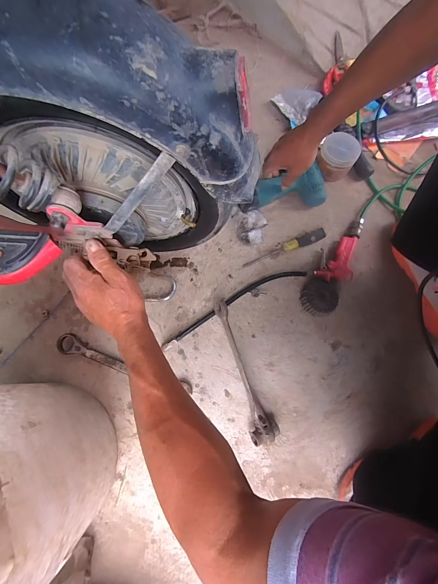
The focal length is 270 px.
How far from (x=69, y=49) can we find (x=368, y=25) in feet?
3.272

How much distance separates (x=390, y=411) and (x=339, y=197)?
50.1 centimetres

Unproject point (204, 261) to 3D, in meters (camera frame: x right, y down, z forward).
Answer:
(-0.031, -0.068, 0.610)

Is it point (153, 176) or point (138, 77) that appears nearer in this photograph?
point (138, 77)

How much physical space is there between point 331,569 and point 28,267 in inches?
14.95

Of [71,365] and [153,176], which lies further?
[71,365]

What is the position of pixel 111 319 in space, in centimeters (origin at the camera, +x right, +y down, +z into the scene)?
(-13.5, 3.4, 34.6)

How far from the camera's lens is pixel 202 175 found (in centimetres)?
28.5

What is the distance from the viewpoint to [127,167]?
32.0 centimetres

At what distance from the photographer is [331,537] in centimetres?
16.9

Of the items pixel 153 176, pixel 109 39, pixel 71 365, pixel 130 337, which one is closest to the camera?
pixel 109 39

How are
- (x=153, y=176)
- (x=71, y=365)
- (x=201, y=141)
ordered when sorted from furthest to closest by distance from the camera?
(x=71, y=365) → (x=153, y=176) → (x=201, y=141)

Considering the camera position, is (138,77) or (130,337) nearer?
(138,77)

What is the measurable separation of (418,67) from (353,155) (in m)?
0.258

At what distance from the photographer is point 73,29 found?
18.6 centimetres

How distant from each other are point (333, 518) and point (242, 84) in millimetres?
332

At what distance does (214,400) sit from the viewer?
1.747 feet

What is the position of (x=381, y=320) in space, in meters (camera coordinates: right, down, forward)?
(0.371, 0.066, 0.626)

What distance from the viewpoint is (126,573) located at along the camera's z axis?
0.464 meters

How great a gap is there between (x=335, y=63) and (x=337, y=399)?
2.896 feet

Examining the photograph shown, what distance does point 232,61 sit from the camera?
219 mm

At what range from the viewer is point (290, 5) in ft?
2.491

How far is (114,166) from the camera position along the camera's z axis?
31.4cm
